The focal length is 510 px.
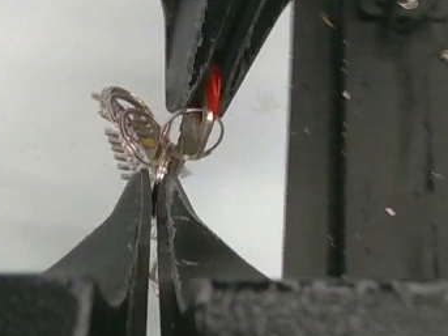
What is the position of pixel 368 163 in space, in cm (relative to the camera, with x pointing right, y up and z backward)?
(10.2, 0.5, -37.9)

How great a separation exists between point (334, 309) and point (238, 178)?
1.121 ft

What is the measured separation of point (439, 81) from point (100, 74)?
25.9cm

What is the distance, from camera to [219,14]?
0.126 metres

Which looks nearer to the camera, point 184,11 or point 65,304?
point 65,304

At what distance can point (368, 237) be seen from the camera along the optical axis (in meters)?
0.365

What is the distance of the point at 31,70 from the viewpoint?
1.295ft

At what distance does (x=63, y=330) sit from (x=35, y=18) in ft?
1.395

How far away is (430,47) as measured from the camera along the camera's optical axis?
40.4 centimetres

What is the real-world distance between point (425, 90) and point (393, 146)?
0.052m

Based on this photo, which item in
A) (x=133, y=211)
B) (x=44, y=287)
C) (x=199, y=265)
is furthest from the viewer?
(x=133, y=211)

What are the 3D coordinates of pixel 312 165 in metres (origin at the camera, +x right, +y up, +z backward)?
(0.063, 0.003, -0.383)

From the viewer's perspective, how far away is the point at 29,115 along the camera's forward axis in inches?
15.14

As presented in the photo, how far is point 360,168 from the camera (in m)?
0.378

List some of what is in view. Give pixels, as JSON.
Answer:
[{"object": "keyring", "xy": [154, 126]}]

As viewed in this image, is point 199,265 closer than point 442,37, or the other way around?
point 199,265

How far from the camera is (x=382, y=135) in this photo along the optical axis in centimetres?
38.5

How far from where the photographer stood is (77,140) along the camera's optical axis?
38.0 centimetres
